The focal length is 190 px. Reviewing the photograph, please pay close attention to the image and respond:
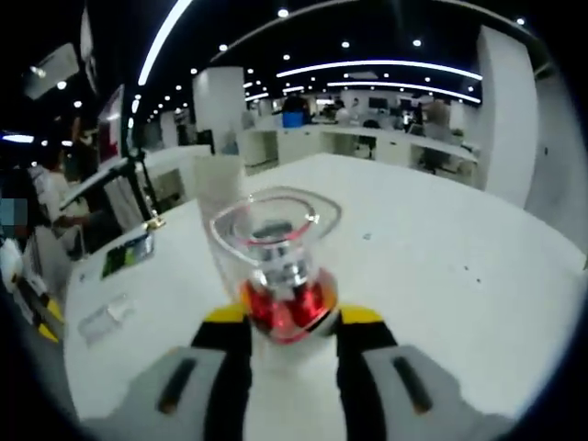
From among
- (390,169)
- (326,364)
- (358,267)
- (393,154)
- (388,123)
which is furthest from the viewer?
(388,123)

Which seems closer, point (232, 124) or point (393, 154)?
point (393, 154)

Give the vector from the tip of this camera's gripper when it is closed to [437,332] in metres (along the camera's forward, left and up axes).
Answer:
(0.019, -0.155, -0.076)

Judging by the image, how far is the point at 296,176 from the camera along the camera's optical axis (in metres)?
0.632

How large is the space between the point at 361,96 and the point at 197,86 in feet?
13.522

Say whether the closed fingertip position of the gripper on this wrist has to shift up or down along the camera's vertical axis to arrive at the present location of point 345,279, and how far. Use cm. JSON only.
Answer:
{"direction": "down", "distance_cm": 2.6}

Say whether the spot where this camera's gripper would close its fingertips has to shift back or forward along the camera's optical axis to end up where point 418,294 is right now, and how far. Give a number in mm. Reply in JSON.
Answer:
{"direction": "forward", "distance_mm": 74}

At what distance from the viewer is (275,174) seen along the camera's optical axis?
2.228 feet

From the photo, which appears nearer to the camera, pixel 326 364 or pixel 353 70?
pixel 326 364

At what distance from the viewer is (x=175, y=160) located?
5.086 feet

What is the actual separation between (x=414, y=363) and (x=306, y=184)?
0.545m

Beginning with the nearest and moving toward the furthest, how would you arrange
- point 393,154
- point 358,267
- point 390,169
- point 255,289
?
1. point 255,289
2. point 358,267
3. point 390,169
4. point 393,154

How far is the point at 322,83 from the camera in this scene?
14.471ft

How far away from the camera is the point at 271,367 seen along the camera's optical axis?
0.479 ft

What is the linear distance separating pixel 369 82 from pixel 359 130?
9.769ft

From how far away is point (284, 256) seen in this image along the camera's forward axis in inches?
3.03

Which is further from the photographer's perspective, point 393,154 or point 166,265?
point 393,154

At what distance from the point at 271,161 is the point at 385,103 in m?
3.365

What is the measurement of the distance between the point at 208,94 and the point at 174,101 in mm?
1317

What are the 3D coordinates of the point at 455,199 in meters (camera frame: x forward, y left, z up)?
(0.433, -0.490, 0.059)

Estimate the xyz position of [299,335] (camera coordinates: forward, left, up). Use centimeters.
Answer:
(7.5, -0.2, -5.2)

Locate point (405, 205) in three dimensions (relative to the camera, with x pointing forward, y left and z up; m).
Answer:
(0.418, -0.274, 0.034)

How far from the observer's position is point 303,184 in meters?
0.568

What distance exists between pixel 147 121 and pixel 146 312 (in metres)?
5.467

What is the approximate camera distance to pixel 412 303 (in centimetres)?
19.2

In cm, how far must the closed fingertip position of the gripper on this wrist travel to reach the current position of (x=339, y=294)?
11.3

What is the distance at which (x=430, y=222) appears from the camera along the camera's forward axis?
342 mm
